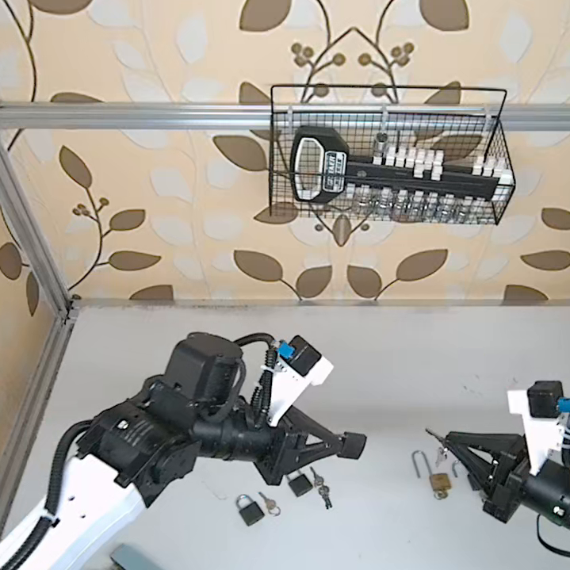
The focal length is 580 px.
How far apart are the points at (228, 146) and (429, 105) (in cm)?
33.6
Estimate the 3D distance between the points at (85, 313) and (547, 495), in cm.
99.8
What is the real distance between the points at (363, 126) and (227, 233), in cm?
34.2
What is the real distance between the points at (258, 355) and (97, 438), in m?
0.175
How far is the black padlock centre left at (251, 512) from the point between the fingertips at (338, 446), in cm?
32.5
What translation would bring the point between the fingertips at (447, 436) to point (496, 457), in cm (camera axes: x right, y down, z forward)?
3.9, 1.5, -5.4
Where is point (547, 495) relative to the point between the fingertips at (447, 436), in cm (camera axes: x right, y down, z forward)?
8.0, 4.9, -8.5
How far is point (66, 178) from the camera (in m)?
1.047
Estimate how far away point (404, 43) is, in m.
0.868
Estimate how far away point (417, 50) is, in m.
0.878
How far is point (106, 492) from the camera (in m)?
0.467
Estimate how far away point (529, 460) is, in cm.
59.0
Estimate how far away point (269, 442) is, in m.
0.602
